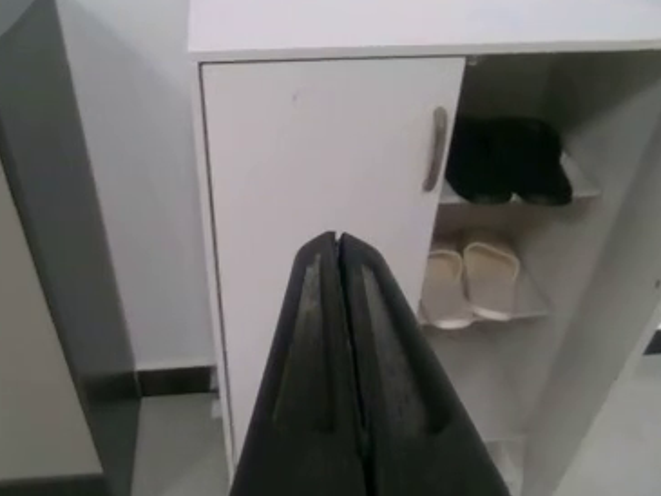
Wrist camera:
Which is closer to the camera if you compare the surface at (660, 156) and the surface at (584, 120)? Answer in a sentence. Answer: The closer one is the surface at (660, 156).
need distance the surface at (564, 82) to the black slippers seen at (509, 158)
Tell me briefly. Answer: Around 12.8 centimetres, point to point.
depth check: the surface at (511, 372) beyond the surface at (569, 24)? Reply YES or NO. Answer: YES.
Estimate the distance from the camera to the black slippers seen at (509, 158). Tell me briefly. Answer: About 67.1 centimetres.
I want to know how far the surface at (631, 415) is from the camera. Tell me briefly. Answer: Estimated at 100.2 centimetres.
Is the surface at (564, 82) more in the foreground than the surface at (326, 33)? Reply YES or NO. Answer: NO.
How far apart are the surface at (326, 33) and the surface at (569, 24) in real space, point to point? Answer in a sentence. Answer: The distance is about 21.9 centimetres.
